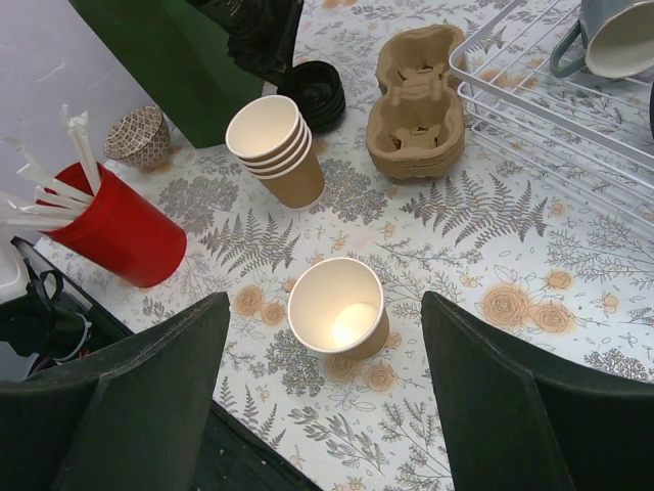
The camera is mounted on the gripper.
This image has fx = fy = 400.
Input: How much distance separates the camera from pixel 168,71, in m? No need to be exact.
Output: Roughly 0.53 m.
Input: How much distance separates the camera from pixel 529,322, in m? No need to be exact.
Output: Roughly 0.38 m.
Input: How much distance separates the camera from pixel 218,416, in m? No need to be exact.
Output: Roughly 0.44 m.
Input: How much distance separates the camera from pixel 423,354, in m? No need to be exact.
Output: Roughly 0.40 m.
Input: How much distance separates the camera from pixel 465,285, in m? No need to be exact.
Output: Roughly 0.41 m.
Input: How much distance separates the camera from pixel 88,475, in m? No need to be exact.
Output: Roughly 0.07 m.
